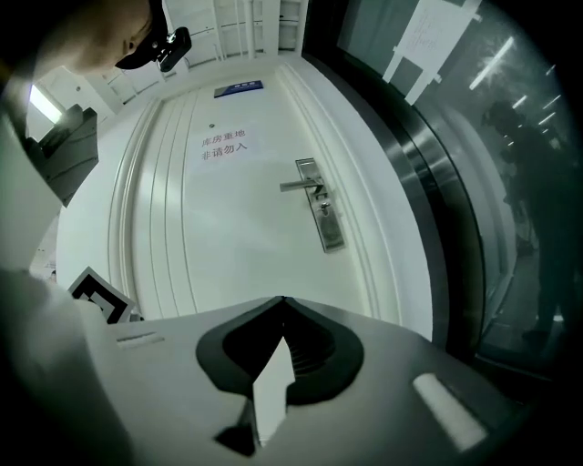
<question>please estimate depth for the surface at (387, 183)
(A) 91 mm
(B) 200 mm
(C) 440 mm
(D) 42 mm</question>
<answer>(C) 440 mm</answer>
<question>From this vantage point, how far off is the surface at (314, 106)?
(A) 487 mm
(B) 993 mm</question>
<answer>(A) 487 mm</answer>
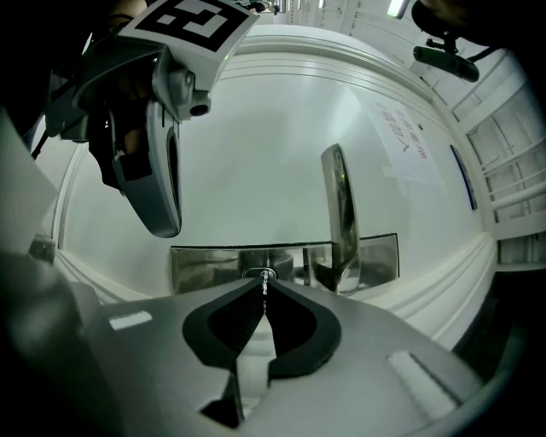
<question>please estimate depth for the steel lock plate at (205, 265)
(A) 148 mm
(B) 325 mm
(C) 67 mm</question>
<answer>(A) 148 mm</answer>
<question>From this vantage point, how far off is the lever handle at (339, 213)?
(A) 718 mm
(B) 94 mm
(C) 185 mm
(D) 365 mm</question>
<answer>(B) 94 mm</answer>
